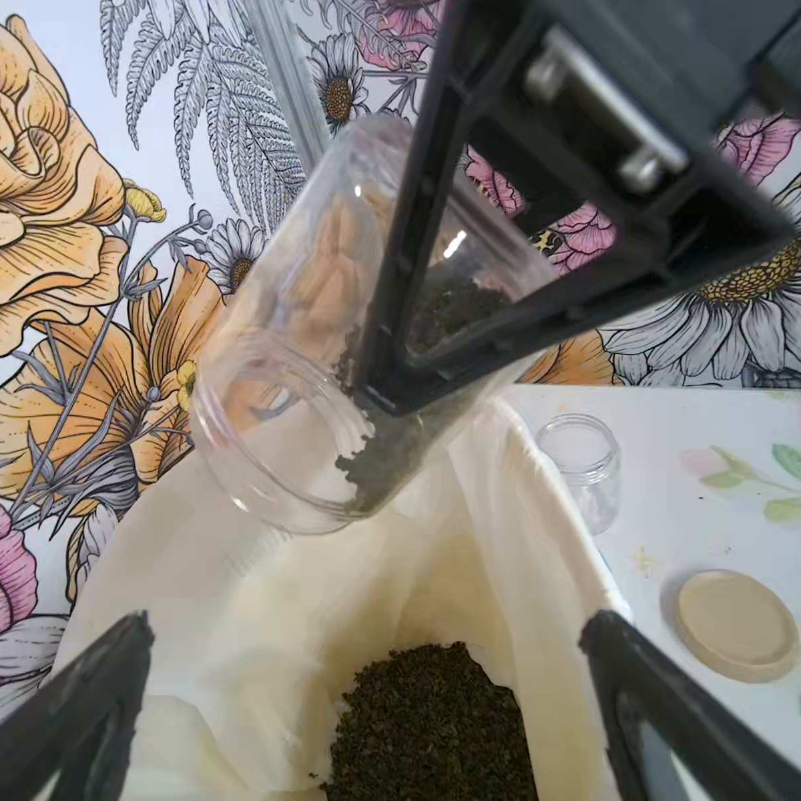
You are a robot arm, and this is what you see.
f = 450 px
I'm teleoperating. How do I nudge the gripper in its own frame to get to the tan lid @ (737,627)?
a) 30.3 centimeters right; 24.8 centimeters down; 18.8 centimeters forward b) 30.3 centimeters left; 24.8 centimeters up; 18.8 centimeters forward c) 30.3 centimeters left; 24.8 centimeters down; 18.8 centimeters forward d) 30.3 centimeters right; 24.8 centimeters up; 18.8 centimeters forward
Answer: a
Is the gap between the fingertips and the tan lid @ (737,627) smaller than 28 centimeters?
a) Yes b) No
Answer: b
